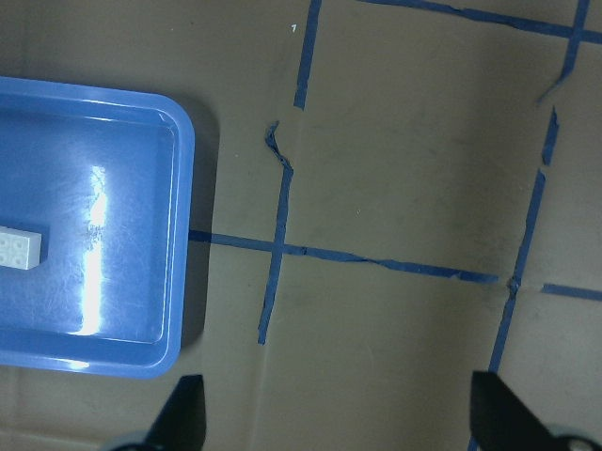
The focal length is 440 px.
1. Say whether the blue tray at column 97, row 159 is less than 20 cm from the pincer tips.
no
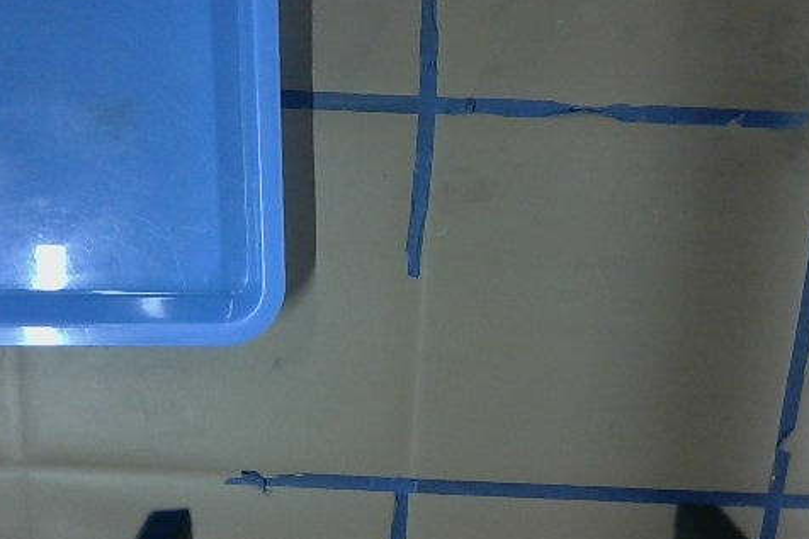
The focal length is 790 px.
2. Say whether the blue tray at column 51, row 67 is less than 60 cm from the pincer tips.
yes
